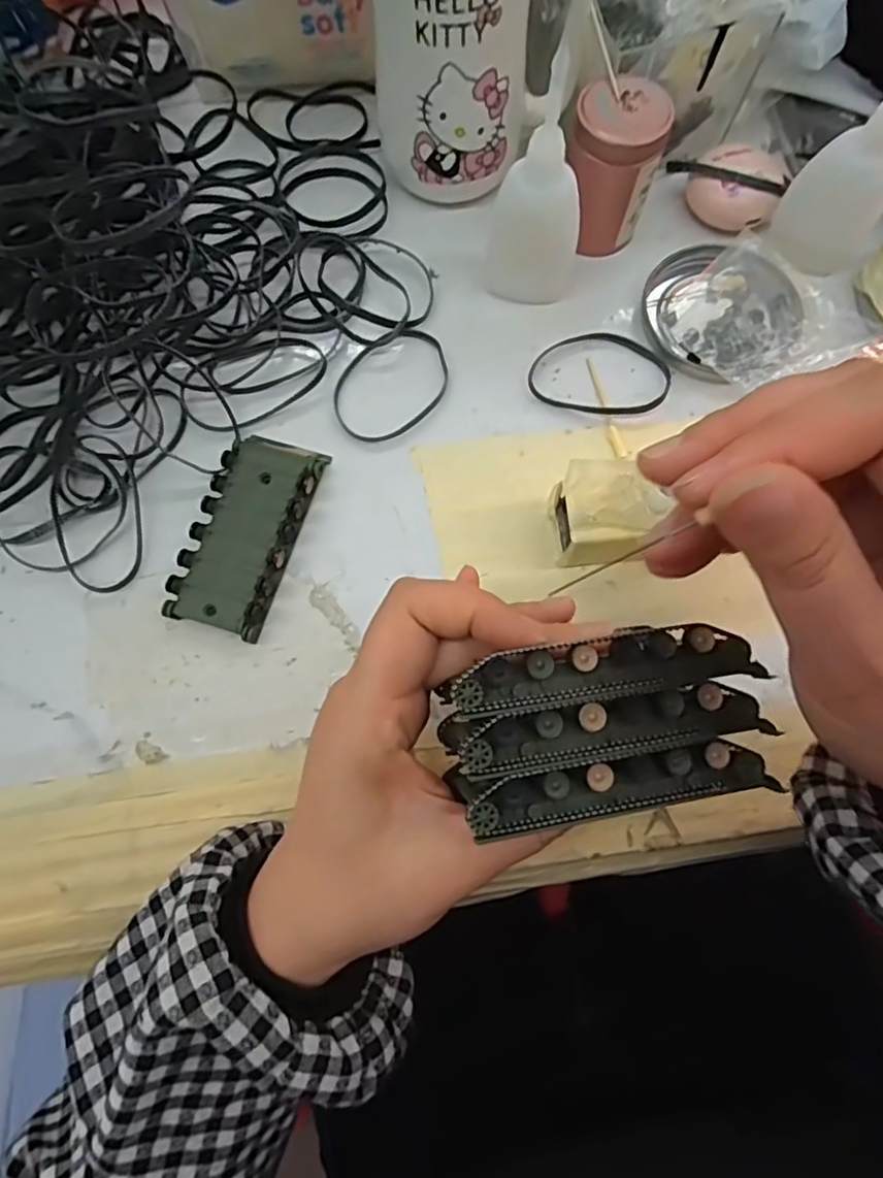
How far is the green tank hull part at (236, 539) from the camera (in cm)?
28.7
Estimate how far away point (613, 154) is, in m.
0.292
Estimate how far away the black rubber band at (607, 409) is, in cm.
31.5
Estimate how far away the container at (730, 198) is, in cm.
33.6
